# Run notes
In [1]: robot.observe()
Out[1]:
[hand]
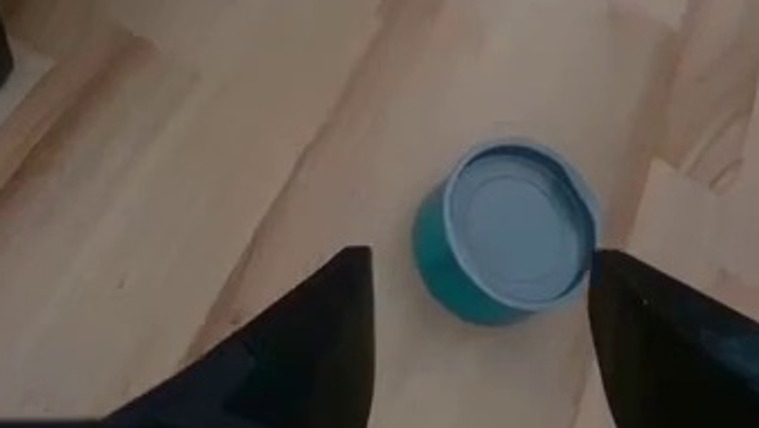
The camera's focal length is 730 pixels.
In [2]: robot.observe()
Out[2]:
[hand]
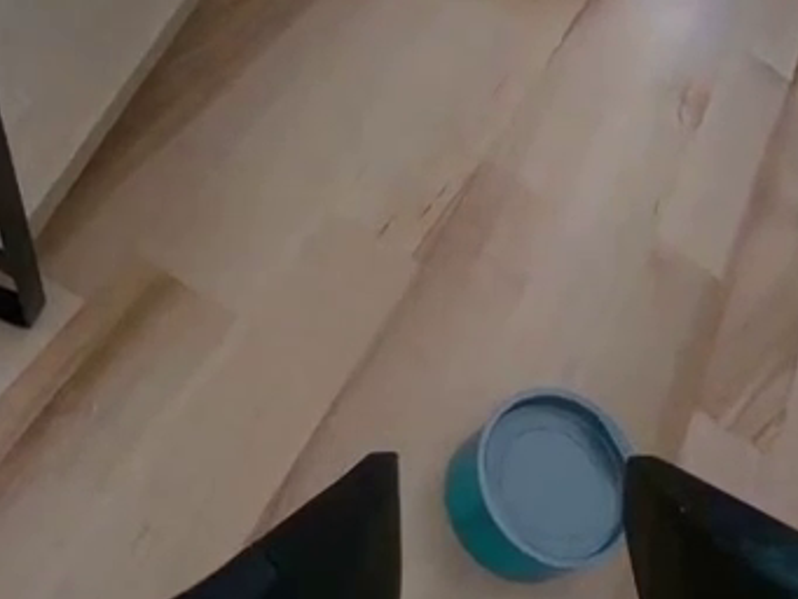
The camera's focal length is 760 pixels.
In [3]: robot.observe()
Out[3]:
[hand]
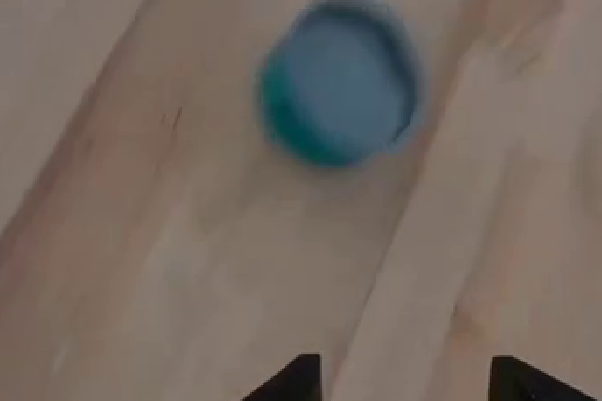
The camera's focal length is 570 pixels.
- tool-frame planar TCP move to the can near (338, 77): left: 0.8 inches and up: 2.2 inches
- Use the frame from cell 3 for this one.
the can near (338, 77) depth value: 9.2 inches
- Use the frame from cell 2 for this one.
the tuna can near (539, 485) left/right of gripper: right
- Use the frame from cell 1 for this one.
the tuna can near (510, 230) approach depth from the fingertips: 6.0 inches
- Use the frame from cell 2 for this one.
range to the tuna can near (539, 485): 10.8 inches
